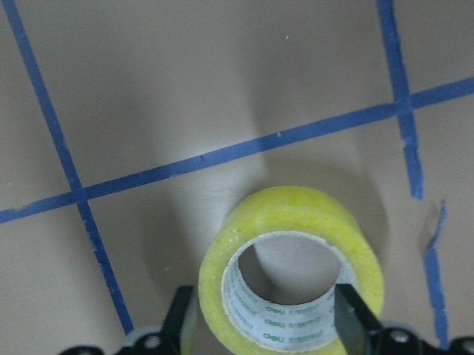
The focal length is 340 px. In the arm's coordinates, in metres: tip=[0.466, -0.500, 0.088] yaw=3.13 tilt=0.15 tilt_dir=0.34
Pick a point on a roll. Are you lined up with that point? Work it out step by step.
Roll: pixel (250, 325)
Going straight down, the gripper lands at: (273, 238)
Offset right in the image ≈ -0.014 m
Offset up in the image ≈ -0.049 m
Image right, in the arm's axes = (cos(yaw), sin(yaw)) = (cos(3.13), sin(3.13)) = (-1.000, 0.012)
Image up, in the arm's axes = (-sin(yaw), cos(yaw)) = (-0.012, -1.000)
Move = offset right * image right + offset up * image up = -0.014 * (-1.000, 0.012) + (-0.049) * (-0.012, -1.000) = (0.015, 0.049) m
Goal = tip + move = (0.466, -0.500) + (0.015, 0.049) = (0.481, -0.451) m
Distance to move = sqrt(0.015^2 + 0.049^2) = 0.051 m
Lined up (within 0.02 m)? 0.051 >= 0.02, so no
